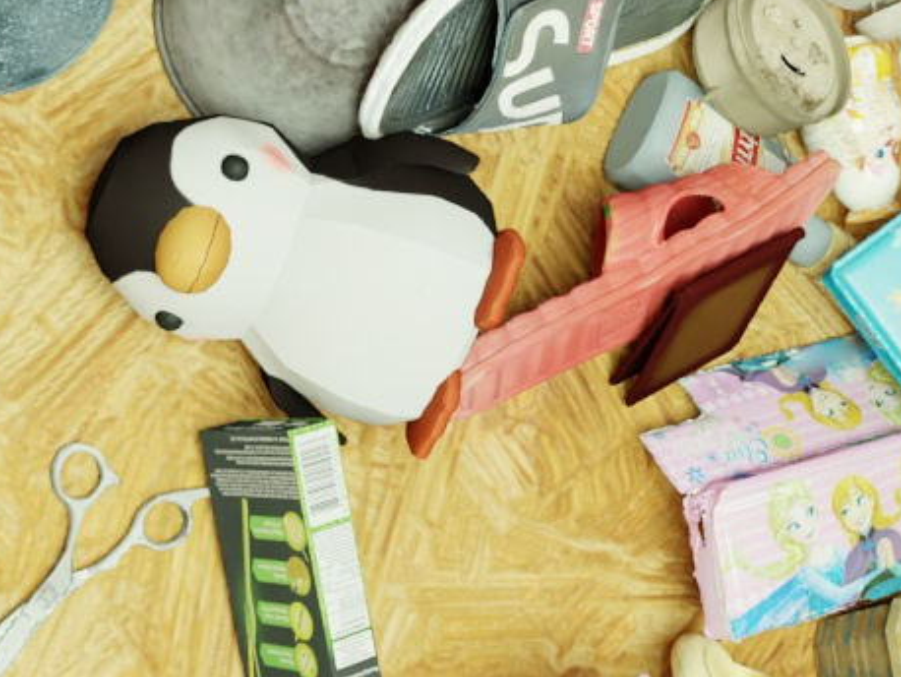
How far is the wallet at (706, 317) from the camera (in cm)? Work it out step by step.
Edges: (798, 228), (626, 404)
True span ≈ 13.3 cm
Span in pixels = sqrt((798 - 626)^2 + (404 - 228)^2) = 246 px
Focal length ≈ 1810 px
Distance from the camera = focal length * true span / span in pixels = 1810 * 13.3 / 246 = 97.9 cm
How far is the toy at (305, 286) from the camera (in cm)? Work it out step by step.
Edges: (92, 189), (505, 317)
True span ≈ 20.4 cm
Span in pixels = sqrt((505 - 92)^2 + (317 - 189)^2) = 432 px
Distance from the camera = focal length * true span / span in pixels = 1810 * 20.4 / 432 = 85.5 cm
